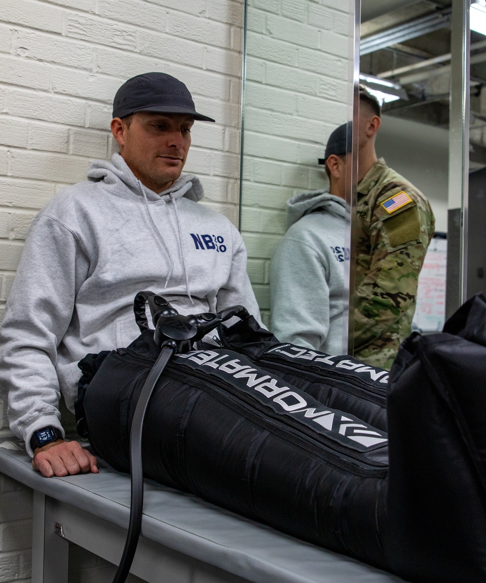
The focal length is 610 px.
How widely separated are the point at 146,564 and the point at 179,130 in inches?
43.0

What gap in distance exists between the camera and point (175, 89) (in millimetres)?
1584

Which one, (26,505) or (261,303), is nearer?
(26,505)

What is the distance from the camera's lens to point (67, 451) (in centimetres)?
118

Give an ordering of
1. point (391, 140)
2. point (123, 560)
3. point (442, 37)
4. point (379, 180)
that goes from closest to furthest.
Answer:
point (123, 560)
point (379, 180)
point (391, 140)
point (442, 37)

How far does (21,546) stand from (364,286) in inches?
44.1

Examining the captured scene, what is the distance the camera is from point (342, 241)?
1.75 meters

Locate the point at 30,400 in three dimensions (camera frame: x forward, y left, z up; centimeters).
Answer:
(126, 44, -22)

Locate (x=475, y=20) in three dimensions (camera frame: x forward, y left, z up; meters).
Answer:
(1.91, -0.73, 0.85)

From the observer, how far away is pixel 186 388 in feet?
3.40

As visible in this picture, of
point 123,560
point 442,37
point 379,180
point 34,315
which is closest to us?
point 123,560

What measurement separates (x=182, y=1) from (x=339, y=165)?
71 centimetres

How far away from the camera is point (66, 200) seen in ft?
4.83

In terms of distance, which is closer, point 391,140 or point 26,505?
point 26,505

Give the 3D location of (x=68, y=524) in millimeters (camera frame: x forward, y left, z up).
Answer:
(1137, 324, -433)

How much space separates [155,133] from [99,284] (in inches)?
17.3

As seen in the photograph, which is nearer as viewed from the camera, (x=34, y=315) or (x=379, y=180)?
(x=34, y=315)

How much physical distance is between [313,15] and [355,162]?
592 mm

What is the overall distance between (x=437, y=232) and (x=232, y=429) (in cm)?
428

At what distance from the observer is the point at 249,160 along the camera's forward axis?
196cm

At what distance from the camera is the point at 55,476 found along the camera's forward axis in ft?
3.71

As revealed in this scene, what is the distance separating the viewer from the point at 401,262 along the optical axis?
1717 mm

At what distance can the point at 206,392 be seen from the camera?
1.00 meters
